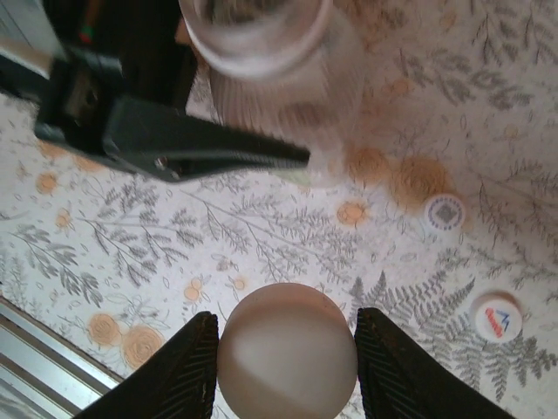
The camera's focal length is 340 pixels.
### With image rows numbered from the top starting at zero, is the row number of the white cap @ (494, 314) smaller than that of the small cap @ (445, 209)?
No

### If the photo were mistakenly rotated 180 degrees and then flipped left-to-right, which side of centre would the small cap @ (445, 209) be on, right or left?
Right

